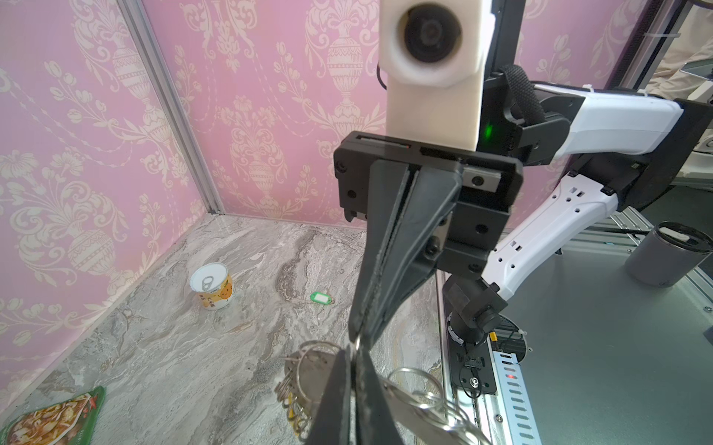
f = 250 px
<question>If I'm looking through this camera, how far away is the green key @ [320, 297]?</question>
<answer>55.8cm</answer>
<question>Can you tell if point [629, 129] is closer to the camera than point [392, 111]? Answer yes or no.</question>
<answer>No</answer>
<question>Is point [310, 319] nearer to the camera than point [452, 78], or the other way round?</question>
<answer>Point [452, 78]</answer>
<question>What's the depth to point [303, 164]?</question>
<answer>71.8cm</answer>
